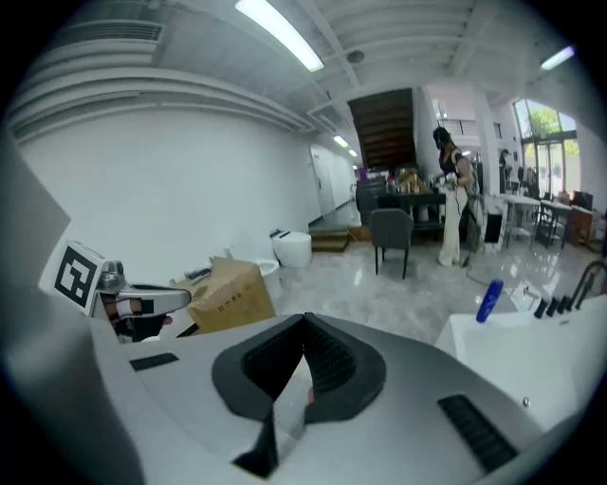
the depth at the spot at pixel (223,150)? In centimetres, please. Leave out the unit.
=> 148
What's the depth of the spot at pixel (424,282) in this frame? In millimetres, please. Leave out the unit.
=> 1234
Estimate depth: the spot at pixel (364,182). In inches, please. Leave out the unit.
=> 90
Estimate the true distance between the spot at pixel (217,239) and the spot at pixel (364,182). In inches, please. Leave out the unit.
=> 95
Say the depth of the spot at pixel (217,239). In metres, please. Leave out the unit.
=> 1.51
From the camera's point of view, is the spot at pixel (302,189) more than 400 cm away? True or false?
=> False.
